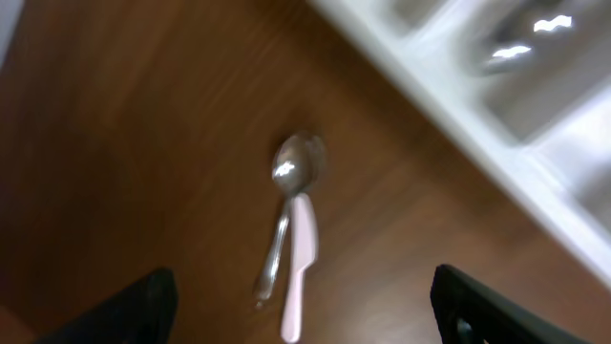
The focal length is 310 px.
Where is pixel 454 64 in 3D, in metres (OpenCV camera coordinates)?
(0.114, -0.083, 0.236)

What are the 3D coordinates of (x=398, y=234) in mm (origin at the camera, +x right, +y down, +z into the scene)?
(85, 57, 286)

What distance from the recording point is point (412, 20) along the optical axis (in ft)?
0.769

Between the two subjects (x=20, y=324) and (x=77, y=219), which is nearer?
(x=77, y=219)

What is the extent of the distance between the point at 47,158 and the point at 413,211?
419 mm

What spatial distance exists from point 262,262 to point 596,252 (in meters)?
0.294

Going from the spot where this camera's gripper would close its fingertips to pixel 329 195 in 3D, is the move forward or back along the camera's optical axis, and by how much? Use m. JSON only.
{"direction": "forward", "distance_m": 0.196}

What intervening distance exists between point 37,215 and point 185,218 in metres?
0.223

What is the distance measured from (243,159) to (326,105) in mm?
96

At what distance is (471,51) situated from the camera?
0.229m

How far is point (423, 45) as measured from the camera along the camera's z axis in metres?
0.237

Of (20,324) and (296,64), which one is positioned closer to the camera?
(296,64)

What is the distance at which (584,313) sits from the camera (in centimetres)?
26.4

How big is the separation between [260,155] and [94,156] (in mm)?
203

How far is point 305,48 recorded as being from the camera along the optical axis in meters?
0.261

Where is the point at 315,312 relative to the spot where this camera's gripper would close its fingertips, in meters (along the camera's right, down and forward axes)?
(0.011, 0.117, 0.237)

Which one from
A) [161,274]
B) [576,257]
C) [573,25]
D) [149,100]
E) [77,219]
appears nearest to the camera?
[161,274]

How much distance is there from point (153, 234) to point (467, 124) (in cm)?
34.4

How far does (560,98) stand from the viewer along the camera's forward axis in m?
0.224

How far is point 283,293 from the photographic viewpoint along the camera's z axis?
33.6 centimetres

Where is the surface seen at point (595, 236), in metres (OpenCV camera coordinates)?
(0.229, 0.050, 0.243)

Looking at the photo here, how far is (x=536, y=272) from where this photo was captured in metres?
0.265

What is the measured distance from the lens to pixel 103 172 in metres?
0.351

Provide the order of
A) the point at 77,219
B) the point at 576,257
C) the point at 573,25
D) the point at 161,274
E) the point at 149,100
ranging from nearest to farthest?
the point at 161,274 → the point at 573,25 → the point at 576,257 → the point at 149,100 → the point at 77,219

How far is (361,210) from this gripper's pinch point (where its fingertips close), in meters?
0.200

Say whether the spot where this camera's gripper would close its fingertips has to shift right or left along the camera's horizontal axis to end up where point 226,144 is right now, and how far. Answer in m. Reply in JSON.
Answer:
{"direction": "left", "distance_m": 0.077}

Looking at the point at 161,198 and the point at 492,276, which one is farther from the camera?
the point at 161,198
